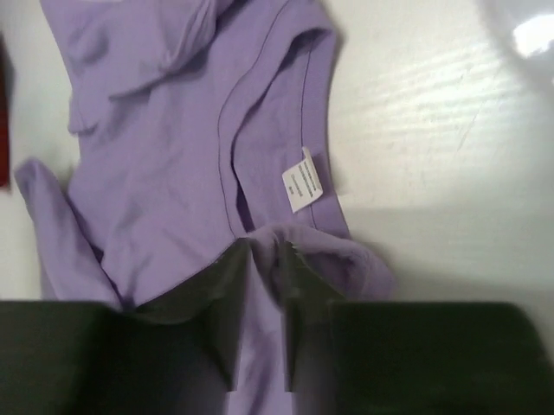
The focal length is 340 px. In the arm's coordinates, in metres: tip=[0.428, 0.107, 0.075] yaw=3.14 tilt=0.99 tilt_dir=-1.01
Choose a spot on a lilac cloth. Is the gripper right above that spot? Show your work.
Lilac cloth: at (199, 101)
Going straight down, the gripper lands at: (305, 239)
Offset right in the picture ≈ -0.097 m
Offset up in the picture ≈ 0.084 m
Picture right, in the arm's axes = (cos(yaw), sin(yaw)) = (cos(3.14), sin(3.14)) = (-1.000, 0.002)
Picture up, in the arm's axes = (-sin(yaw), cos(yaw)) = (-0.002, -1.000)
Move = offset right * picture right + offset up * picture up = -0.097 * (-1.000, 0.002) + 0.084 * (-0.002, -1.000) = (0.097, -0.084) m
New position = tip + move = (0.428, 0.107) + (0.097, -0.084) = (0.525, 0.023) m
Length of the move = sqrt(0.097^2 + (-0.084)^2) = 0.128 m
Lined up (within 0.02 m)? 0.128 >= 0.02, so no
